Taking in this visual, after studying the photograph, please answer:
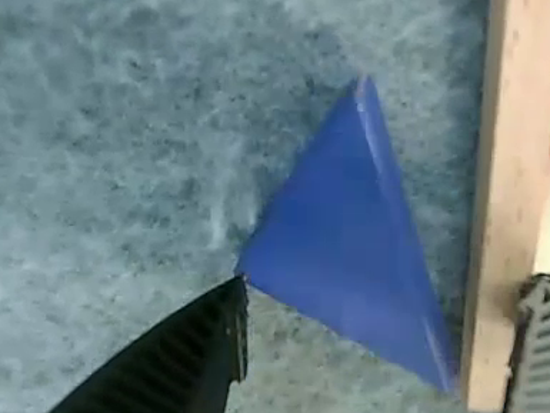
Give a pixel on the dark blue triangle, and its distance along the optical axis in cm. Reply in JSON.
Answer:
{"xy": [346, 239], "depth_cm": 10.9}

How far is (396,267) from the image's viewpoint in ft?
0.362

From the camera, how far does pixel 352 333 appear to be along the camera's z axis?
0.120 m

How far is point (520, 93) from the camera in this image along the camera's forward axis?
0.304 ft

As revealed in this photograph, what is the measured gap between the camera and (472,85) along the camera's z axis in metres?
0.101

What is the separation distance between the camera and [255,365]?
0.140 m

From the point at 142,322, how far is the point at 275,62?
6.3 centimetres

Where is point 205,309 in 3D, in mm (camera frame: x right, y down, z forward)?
(-12, 18, 114)

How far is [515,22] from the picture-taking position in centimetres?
8.7

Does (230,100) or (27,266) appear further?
(27,266)

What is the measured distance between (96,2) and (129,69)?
11 millimetres

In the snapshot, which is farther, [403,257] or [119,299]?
[119,299]

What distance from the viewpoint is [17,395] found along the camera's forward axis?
148 mm

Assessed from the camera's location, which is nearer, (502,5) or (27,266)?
(502,5)

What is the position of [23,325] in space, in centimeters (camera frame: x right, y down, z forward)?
(-5.2, 2.5, 13.5)

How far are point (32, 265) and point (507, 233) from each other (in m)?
0.088

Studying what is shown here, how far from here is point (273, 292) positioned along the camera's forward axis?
0.119 metres

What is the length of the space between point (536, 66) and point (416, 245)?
1.39 inches
